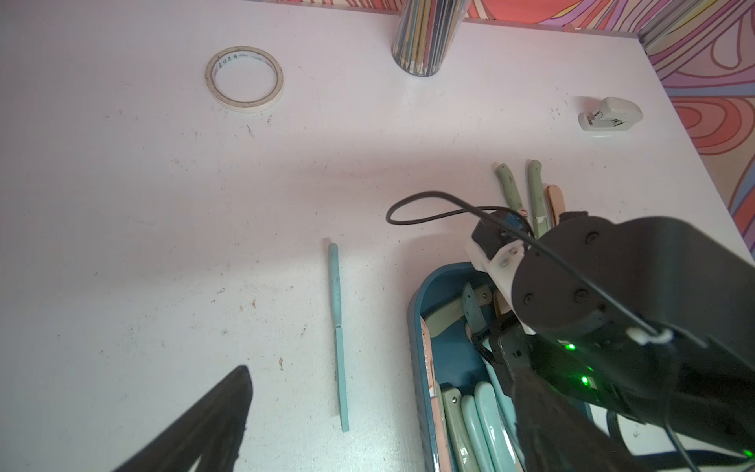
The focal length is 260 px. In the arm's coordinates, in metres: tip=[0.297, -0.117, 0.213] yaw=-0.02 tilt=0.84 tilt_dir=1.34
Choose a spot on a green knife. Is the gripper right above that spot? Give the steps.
Green knife: at (508, 186)
Where the gripper would land: (337, 351)
Error right in the picture ≈ 0.229 m
Error up in the picture ≈ 0.199 m
Picture right, in the arm's axes = (cos(yaw), sin(yaw)) = (cos(-0.02), sin(-0.02)) = (1.000, -0.020)
Picture up, in the arm's axes = (-sin(yaw), cos(yaw)) = (0.020, 1.000)
Move = error right × picture right + error up × picture up = 0.229 × (1.000, -0.020) + 0.199 × (0.020, 1.000) = (0.233, 0.194) m
New position = tip + move = (0.297, -0.117) + (0.233, 0.194) = (0.530, 0.077) m
Distance to move = √(0.233² + 0.194²) = 0.303 m
Lined up (within 0.02 m)? 0.303 ≥ 0.02, so no
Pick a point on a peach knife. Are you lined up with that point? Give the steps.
Peach knife: at (556, 200)
Where the gripper would land: (337, 351)
Error right in the picture ≈ 0.305 m
Error up in the picture ≈ 0.185 m
Picture right, in the arm's axes = (cos(yaw), sin(yaw)) = (cos(-0.02), sin(-0.02)) = (1.000, -0.020)
Picture up, in the arm's axes = (-sin(yaw), cos(yaw)) = (0.020, 1.000)
Move = error right × picture right + error up × picture up = 0.305 × (1.000, -0.020) + 0.185 × (0.020, 1.000) = (0.309, 0.179) m
New position = tip + move = (0.297, -0.117) + (0.309, 0.179) = (0.606, 0.062) m
Distance to move = √(0.309² + 0.179²) = 0.357 m
Lined up (within 0.02 m)? 0.357 ≥ 0.02, so no
